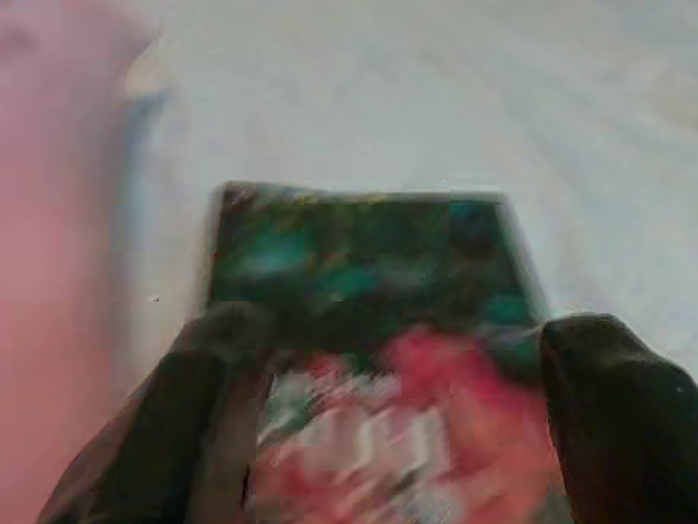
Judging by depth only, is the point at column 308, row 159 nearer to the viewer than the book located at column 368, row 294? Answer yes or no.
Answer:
no
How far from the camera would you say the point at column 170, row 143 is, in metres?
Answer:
0.351
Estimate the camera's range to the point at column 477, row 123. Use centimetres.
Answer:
37.8
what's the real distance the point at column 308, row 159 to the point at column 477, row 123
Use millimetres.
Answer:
111
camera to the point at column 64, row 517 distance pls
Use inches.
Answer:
2.4
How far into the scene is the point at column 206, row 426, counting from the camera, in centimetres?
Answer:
6.6
